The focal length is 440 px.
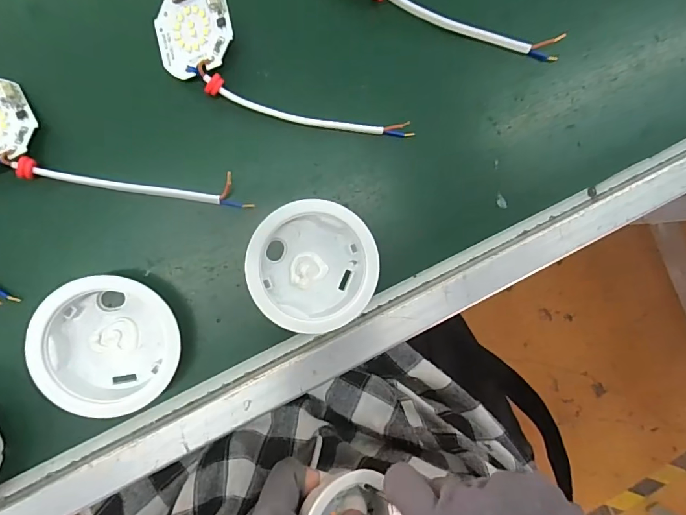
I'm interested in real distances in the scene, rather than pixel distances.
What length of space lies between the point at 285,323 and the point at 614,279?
1.119 m

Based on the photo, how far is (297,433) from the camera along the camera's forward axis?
0.380 meters

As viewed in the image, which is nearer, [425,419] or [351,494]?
[351,494]

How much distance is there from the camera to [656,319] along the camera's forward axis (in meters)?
1.112

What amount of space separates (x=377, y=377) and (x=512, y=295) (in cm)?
81.1

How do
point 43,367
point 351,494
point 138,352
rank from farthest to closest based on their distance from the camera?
point 351,494 > point 138,352 > point 43,367

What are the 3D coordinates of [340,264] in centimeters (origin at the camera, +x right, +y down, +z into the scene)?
(-0.1, 0.5, 26.9)

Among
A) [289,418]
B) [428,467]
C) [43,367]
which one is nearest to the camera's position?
[43,367]

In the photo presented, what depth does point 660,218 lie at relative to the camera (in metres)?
0.704

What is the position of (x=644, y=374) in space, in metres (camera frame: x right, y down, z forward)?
(0.784, 0.304, 1.155)

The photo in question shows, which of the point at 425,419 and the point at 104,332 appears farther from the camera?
the point at 425,419

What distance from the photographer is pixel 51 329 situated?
234 millimetres

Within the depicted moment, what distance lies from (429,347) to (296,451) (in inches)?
5.71

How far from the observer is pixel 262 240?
0.793ft

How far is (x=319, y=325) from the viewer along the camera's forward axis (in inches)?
9.70

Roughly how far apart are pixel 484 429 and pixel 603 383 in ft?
3.225

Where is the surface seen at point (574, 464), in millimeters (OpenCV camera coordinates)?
(611, 546, 1173)

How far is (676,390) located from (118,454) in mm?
1386

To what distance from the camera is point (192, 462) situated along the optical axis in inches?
15.03

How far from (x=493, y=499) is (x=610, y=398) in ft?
3.845

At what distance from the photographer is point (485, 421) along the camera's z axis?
1.236 feet

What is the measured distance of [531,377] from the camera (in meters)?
1.136

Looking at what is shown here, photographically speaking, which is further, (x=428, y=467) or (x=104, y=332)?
(x=428, y=467)
